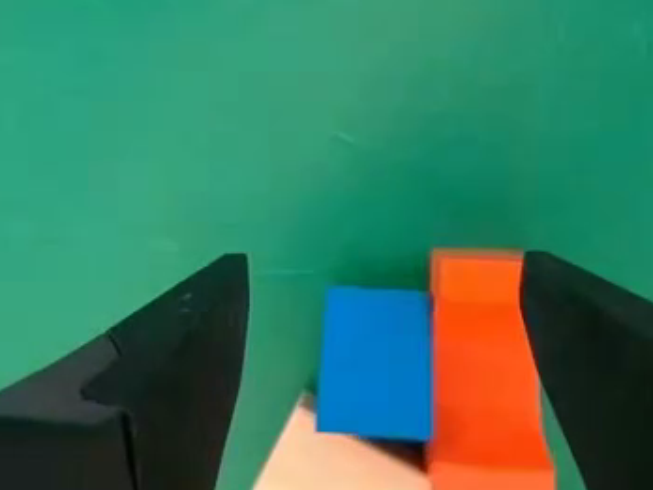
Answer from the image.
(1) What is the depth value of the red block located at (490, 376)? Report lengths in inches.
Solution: Around 6.3 in.
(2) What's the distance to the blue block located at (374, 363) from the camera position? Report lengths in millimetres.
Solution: Around 157 mm.
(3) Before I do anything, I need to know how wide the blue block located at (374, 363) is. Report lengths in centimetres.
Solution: Around 2.9 cm.
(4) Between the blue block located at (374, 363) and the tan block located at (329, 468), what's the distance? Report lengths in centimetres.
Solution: Around 3.3 cm.
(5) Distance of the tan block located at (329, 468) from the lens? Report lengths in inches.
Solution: Around 6.4 in.
